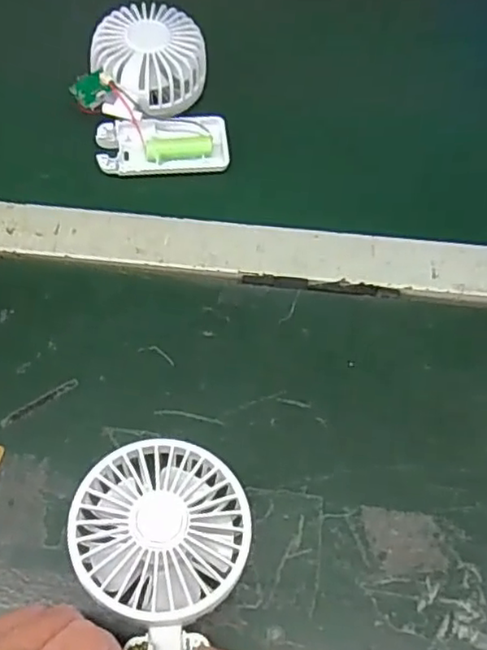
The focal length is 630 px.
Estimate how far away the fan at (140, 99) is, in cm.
47.1
